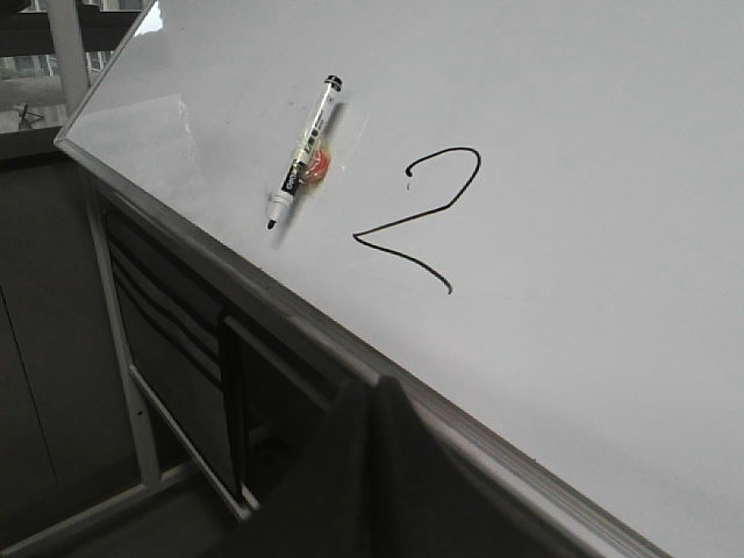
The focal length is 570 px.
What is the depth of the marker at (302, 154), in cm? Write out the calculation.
Physical size ≈ 13.7 cm
Endpoints: (269, 228), (337, 77)
Size in pixels = √((337 - 269)² + (228 - 77)²) = 166 px
Distance = focal length · physical size / size in pixels = 570 · 13.7 / 166 = 47.0 cm
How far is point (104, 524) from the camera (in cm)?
126.4
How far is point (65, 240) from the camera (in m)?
1.02
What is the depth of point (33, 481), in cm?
117.3
